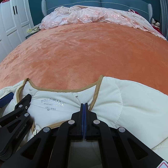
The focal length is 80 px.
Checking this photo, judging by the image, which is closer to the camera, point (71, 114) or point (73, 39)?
point (71, 114)

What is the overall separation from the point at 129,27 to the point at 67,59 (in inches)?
28.95

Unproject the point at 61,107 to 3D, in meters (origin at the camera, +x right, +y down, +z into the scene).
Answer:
(-0.031, 0.032, 0.107)

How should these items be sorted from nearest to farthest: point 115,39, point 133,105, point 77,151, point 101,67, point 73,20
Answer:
point 77,151 < point 133,105 < point 101,67 < point 115,39 < point 73,20

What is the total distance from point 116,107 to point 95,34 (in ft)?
1.095

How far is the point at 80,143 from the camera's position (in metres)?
0.065

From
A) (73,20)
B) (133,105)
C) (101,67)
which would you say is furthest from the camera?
(73,20)

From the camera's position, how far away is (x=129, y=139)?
4.8cm

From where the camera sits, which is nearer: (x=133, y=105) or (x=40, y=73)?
(x=133, y=105)

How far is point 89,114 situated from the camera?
3.49 inches

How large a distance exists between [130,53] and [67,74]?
175 millimetres

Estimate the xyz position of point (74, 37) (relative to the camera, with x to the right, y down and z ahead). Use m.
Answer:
(-0.039, -0.191, 0.292)

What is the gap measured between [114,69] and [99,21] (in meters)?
0.807

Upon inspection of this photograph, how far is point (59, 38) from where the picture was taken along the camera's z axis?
311mm

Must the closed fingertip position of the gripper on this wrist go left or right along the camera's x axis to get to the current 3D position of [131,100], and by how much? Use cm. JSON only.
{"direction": "right", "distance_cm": 6.3}

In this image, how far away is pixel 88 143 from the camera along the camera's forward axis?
64 mm

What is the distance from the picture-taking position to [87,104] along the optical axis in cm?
10.5

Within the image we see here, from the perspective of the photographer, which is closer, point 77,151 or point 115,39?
point 77,151

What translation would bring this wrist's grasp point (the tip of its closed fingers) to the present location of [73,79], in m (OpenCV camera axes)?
(-0.021, -0.048, 0.009)

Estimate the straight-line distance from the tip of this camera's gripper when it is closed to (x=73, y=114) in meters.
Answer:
0.041

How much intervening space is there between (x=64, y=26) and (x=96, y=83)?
2.514 ft

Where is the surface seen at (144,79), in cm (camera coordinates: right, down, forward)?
(11.5, -0.9, 12.3)

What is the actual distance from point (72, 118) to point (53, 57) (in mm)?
172

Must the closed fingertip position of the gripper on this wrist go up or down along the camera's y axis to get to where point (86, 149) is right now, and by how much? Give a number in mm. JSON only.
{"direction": "down", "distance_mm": 24}

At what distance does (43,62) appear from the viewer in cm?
18.9

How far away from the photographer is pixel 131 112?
88 millimetres

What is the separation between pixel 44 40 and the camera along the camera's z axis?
348 mm
